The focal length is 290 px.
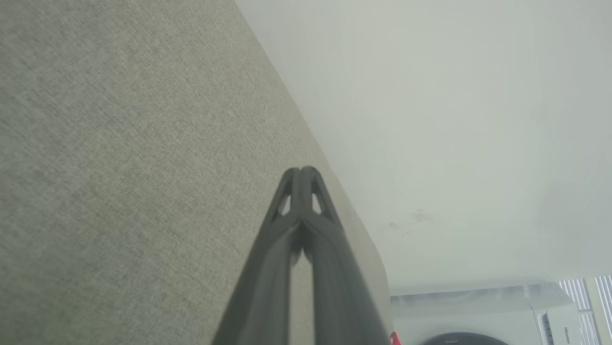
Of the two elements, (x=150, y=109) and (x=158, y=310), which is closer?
(x=158, y=310)

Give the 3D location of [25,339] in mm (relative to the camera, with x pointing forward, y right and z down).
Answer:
(118, -114, 69)

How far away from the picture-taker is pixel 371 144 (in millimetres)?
725

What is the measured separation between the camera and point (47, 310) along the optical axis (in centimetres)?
12.6

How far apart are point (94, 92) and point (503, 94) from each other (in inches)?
27.75

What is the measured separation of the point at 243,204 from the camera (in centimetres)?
24.9

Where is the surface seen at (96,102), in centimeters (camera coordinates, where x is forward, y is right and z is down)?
(16.0, -11.7, -3.9)

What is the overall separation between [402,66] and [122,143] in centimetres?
55.1

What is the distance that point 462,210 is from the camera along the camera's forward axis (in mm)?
845

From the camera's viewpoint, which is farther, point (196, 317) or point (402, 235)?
point (402, 235)

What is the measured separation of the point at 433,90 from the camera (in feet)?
1.99

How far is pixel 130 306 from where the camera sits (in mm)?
156

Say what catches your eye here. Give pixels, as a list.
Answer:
- white front-loading washing machine (488, 330)

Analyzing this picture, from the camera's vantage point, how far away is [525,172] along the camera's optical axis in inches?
28.46

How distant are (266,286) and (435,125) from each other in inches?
27.13

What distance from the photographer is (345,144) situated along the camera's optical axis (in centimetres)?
73.2

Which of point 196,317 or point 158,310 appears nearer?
point 158,310
